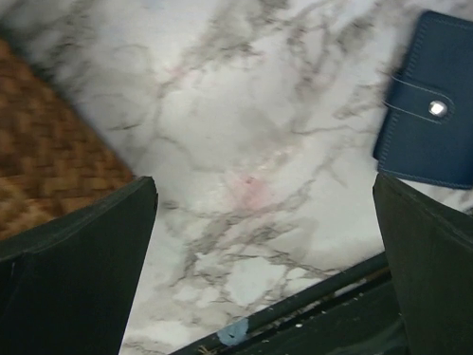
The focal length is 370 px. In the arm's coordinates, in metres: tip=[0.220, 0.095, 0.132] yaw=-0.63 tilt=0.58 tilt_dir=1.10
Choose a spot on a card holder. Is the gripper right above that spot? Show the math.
Card holder: pixel (457, 101)
Spot straight below the gripper: (288, 114)
Error right in the picture: about 0.107 m
Error up in the picture: about 0.015 m
Picture right, in the arm's axes = (cos(yaw), sin(yaw)) = (cos(-0.63), sin(-0.63)) = (0.808, -0.589)
Picture up, in the arm's axes = (-sin(yaw), cos(yaw)) = (0.589, 0.808)
Move = error right * picture right + error up * picture up = 0.107 * (0.808, -0.589) + 0.015 * (0.589, 0.808) = (0.095, -0.051) m
New position = tip + move = (0.220, 0.095) + (0.095, -0.051) = (0.315, 0.044) m
Distance to move = sqrt(0.095^2 + (-0.051)^2) = 0.108 m
Lined up (within 0.02 m)? 0.108 >= 0.02, so no
